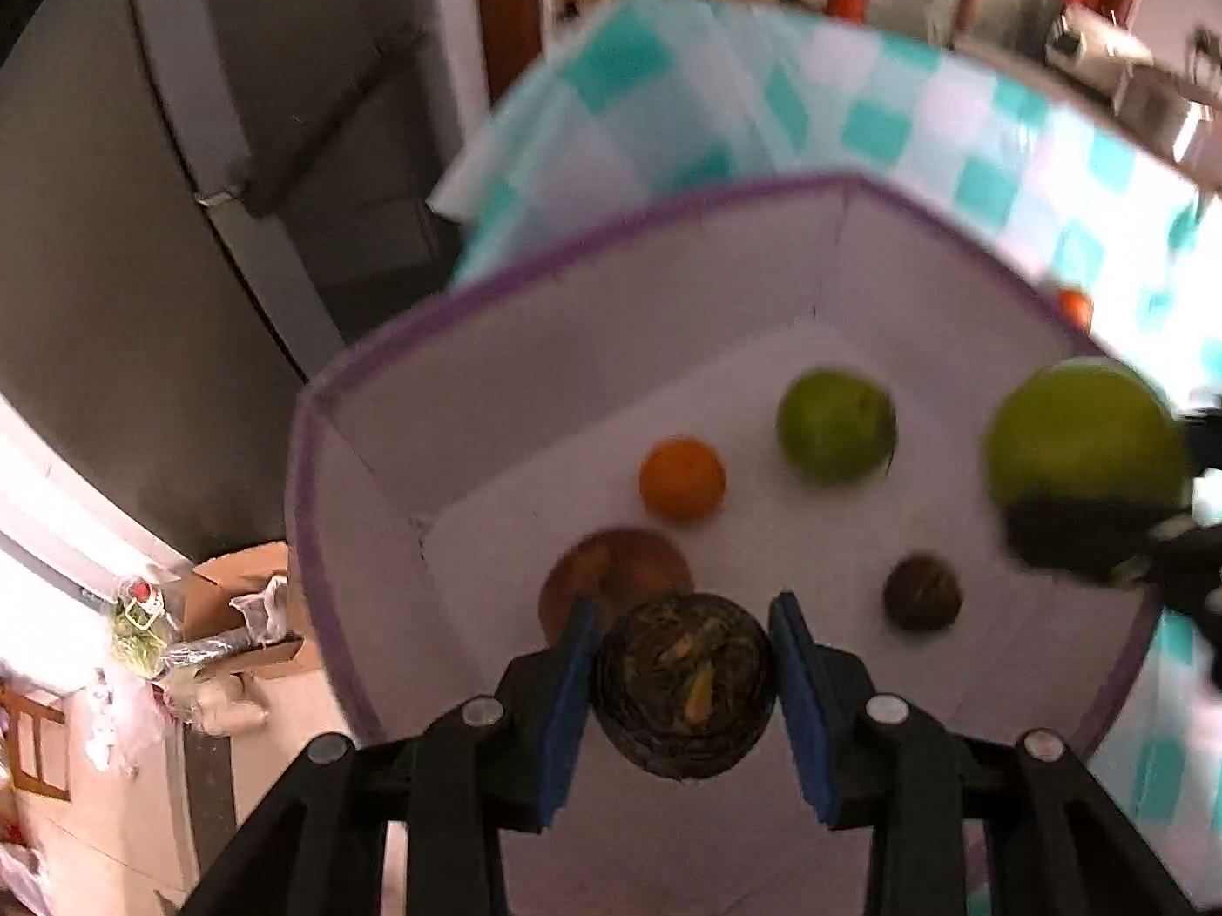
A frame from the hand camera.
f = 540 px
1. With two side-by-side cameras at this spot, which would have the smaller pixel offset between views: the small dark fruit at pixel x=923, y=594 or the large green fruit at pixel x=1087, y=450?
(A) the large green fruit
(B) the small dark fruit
B
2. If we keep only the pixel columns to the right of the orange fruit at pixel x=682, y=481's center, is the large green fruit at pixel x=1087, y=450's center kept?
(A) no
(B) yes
B
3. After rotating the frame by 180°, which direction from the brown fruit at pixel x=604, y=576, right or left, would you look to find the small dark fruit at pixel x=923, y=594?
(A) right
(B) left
B
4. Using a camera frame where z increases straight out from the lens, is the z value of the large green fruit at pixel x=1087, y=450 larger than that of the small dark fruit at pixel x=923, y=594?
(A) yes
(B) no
B
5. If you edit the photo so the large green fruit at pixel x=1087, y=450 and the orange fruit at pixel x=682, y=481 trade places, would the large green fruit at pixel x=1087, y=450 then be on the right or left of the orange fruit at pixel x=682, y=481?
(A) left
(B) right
A
